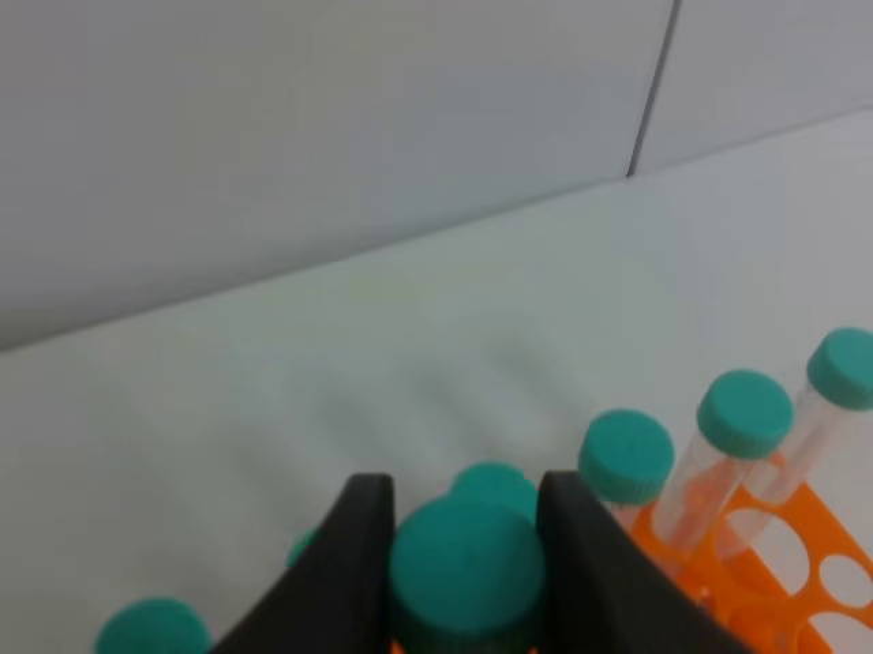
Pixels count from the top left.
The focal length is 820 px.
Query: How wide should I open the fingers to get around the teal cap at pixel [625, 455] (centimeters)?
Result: Something like 2.0 cm.
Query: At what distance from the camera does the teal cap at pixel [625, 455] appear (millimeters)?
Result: Looks like 188 mm.
